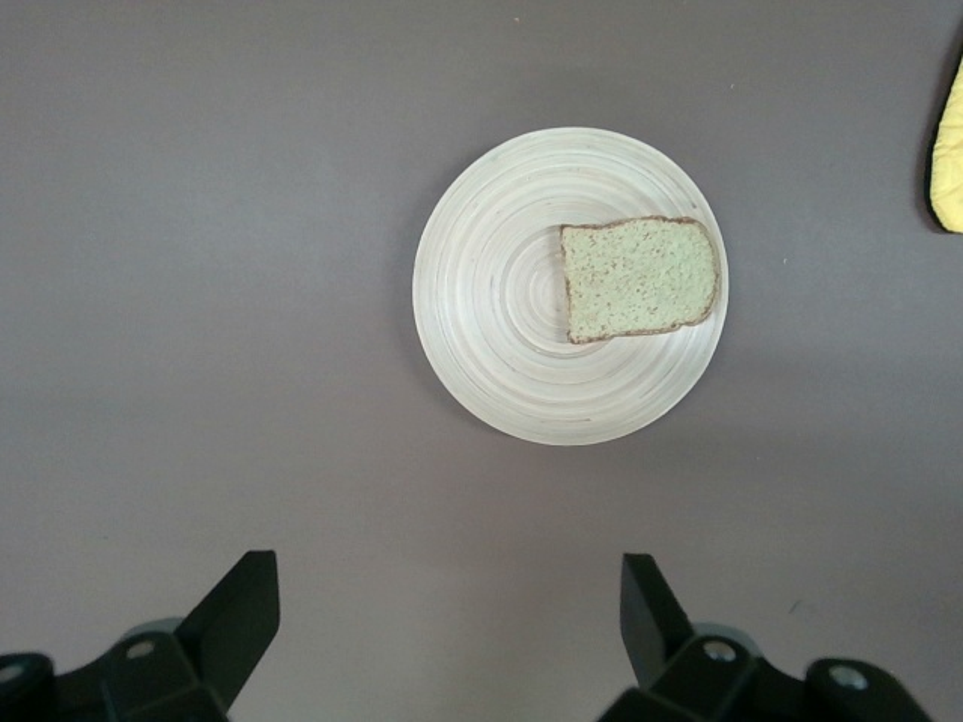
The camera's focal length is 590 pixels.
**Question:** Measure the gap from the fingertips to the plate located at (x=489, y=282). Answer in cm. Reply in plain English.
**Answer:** The straight-line distance between the gripper tips and the plate located at (x=489, y=282) is 44.4 centimetres.

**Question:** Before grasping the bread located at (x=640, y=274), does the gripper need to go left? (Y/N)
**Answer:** N

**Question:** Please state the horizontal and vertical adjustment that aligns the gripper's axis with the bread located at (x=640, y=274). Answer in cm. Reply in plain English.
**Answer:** To center the bread located at (x=640, y=274) on the tool axis, the gripper moves 15.6 centimetres right and 11.6 centimetres up.

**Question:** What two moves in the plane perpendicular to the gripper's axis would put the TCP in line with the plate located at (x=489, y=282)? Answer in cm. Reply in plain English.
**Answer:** The sideways and vertical offset from the gripper's axis to the plate located at (x=489, y=282) is 1.3 centimetres right and 11.0 centimetres up.

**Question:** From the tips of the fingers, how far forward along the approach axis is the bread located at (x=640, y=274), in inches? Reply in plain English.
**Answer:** Projected onto the approach axis, the distance from the fingertips to the bread located at (x=640, y=274) comes to 15.8 inches.

